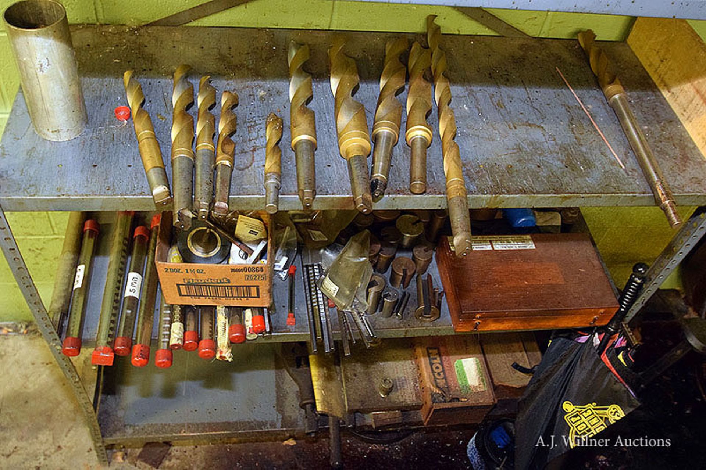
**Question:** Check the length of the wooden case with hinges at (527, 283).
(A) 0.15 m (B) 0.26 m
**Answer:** B

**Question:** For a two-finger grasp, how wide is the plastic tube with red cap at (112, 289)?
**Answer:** 0.03 m

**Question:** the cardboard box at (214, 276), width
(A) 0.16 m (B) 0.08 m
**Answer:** A

